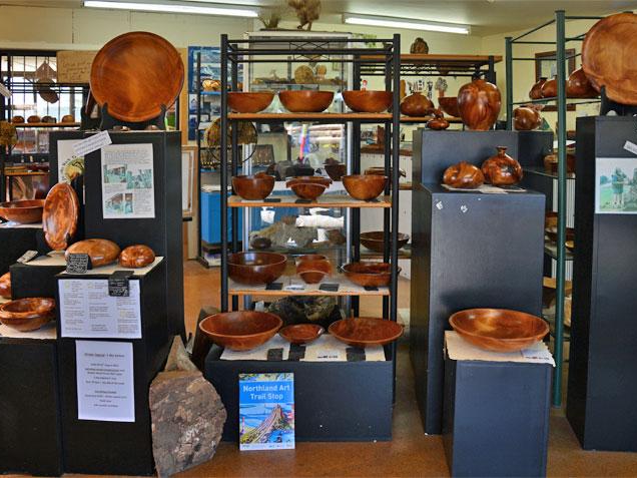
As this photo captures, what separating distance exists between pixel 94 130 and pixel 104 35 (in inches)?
205

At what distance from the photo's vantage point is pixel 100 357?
265 cm

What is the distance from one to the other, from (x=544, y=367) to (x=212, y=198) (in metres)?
4.81

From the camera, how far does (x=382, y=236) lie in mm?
4300

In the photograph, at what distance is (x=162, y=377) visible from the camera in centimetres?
269

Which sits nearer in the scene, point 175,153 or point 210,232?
point 175,153

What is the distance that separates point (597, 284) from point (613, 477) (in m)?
0.74

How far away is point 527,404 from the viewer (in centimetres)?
254

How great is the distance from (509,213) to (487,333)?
497 mm

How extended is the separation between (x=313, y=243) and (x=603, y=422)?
1.98 metres

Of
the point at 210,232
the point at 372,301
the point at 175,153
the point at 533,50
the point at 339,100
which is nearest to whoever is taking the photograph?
the point at 175,153

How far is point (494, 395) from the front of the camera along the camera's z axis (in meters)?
2.55

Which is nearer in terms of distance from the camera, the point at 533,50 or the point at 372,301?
the point at 372,301

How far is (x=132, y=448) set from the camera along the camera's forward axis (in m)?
2.70

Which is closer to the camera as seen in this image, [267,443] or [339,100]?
[267,443]

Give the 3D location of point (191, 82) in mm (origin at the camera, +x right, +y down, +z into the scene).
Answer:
(-1327, -1636, 7424)

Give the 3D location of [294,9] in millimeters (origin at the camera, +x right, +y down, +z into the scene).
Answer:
(-174, -1700, 5254)

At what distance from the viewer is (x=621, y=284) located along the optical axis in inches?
112

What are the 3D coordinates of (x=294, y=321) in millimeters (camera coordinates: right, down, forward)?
(-134, 467, 4028)

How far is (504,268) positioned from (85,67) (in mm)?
5426

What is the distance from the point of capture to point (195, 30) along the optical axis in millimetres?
8033

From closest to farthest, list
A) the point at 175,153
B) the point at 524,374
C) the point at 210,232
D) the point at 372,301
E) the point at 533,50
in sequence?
1. the point at 524,374
2. the point at 175,153
3. the point at 372,301
4. the point at 210,232
5. the point at 533,50

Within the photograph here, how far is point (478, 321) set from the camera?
2.85 m
